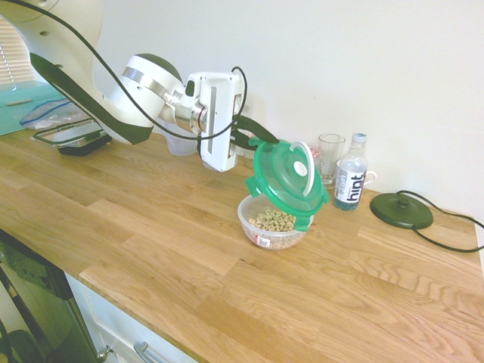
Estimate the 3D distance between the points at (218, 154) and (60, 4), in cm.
35.8
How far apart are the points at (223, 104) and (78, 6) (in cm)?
27.3
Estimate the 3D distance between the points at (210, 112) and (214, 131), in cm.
4.0
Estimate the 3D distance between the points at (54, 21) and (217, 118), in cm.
30.3
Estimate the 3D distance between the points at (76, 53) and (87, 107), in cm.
9.8
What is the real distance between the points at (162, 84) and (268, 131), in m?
0.223
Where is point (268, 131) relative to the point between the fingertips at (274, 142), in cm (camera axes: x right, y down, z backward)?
-1.1, -2.1, -0.7
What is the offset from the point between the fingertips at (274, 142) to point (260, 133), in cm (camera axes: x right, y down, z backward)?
-2.5, -1.6, 0.3
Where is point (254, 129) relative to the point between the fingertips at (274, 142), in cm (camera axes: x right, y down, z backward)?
-3.6, -2.4, -0.2
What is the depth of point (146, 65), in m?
0.554
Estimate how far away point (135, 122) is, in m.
0.560
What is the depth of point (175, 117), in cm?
62.5
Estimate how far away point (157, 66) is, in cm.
56.0
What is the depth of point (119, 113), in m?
0.530
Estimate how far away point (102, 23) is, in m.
0.400
